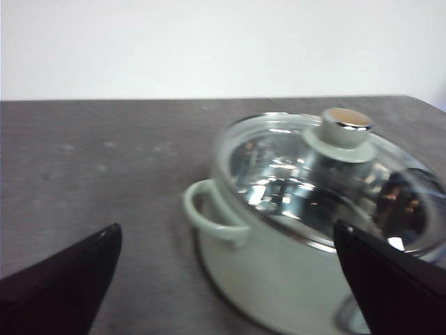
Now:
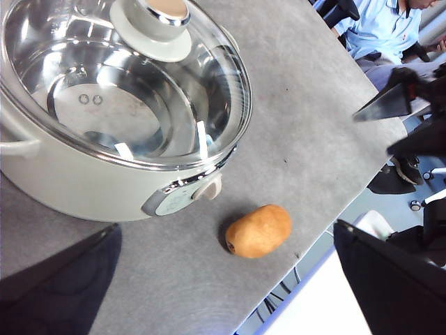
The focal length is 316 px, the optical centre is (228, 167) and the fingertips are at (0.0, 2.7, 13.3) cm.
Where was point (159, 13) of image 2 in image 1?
[346, 123]
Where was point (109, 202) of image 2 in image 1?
[302, 302]
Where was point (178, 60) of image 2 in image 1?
[362, 161]
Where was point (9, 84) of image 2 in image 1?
[231, 184]
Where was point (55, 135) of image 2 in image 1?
[265, 219]
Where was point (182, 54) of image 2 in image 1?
[366, 156]
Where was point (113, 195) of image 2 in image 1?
[307, 292]
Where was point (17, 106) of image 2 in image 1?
[235, 196]
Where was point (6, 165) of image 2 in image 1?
[214, 262]
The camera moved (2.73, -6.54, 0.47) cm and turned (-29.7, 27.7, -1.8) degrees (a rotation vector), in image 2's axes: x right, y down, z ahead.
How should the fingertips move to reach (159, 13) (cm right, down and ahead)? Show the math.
Same point in image 1: (346, 123)
Lens distortion: small
Without the rotation = (346, 123) rotated by (29.7, -27.7, 1.8) degrees = (197, -67)
Disparity in y = -67 - 13 = -80 px
Pixels from centre = -67 - 167 = -234 px
Depth = (focal length * move down - pixels from centre * move ahead) / disparity = (316 * (-6.54) - (-234) * 0.47) / (-80) = (-2066.64 - (-109.98)) / (-80) = -1956.66 / (-80) = 24.5 cm
Right of the camera = (x - centre x) * depth / focal length = (159 - 228) * 24.5 / 316 = -5.3 cm
Down from the camera = (y - centre y) * depth / focal length = (13 - 167) * 24.5 / 316 = -11.9 cm
Offset = (right, down, depth) - fingertips = (-5.3, -11.9, 24.5) - (0.0, 2.7, 13.3) = (-5.3, -14.6, 11.2) cm
Would the fingertips close on that exact spot? no
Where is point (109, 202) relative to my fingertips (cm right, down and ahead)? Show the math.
Same point in image 1: (302, 302)
Lens distortion: small
Without the rotation = (302, 302) rotated by (29.7, -27.7, 1.8) degrees = (141, 128)
Disparity in y = 128 - 202 = -74 px
Pixels from centre = 128 - 167 = -39 px
Depth = (focal length * move down - pixels from centre * move ahead) / disparity = (316 * (-6.54) - (-39) * 0.47) / (-74) = (-2066.64 - (-18.33)) / (-74) = -2048.31 / (-74) = 27.7 cm
Right of the camera = (x - centre x) * depth / focal length = (109 - 228) * 27.7 / 316 = -10.4 cm
Down from the camera = (y - centre y) * depth / focal length = (202 - 167) * 27.7 / 316 = 3.1 cm
Offset = (right, down, depth) - fingertips = (-10.4, 3.1, 27.7) - (0.0, 2.7, 13.3) = (-10.4, 0.4, 14.4) cm
Would the fingertips close on that exact spot? no
